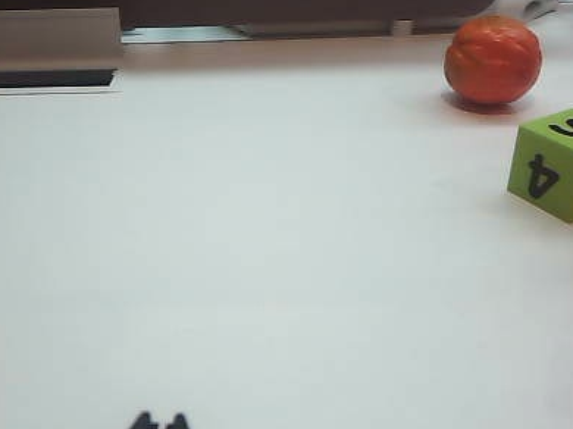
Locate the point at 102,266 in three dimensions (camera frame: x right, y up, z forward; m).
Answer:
(-0.110, -0.031, 0.395)

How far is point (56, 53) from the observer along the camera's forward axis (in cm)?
71.5

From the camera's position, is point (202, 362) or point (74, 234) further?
point (74, 234)

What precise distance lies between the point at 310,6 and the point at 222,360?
520 mm

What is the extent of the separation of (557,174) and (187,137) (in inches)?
10.96

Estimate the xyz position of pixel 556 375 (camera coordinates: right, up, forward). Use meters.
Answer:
(0.125, -0.075, 0.331)

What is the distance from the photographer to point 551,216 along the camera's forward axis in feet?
1.480

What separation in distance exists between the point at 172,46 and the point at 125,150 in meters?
0.269

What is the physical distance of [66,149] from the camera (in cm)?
53.1

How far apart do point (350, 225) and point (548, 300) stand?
0.122 meters

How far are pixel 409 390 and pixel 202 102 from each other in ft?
1.220

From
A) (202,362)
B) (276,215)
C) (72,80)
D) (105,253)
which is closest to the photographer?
(202,362)

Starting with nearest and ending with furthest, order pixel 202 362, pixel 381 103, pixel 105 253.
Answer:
1. pixel 202 362
2. pixel 105 253
3. pixel 381 103

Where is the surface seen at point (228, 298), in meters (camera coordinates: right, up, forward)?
(-0.032, -0.047, 0.372)

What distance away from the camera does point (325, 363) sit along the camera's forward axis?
0.333 metres

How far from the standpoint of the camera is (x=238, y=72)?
0.682 metres

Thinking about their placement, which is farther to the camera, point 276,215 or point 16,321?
point 276,215

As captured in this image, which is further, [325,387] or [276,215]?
[276,215]

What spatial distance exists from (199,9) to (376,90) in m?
0.239

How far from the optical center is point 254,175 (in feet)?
1.618

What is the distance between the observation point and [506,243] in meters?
0.423

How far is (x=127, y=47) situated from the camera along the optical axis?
0.753m

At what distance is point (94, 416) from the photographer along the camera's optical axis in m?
0.301
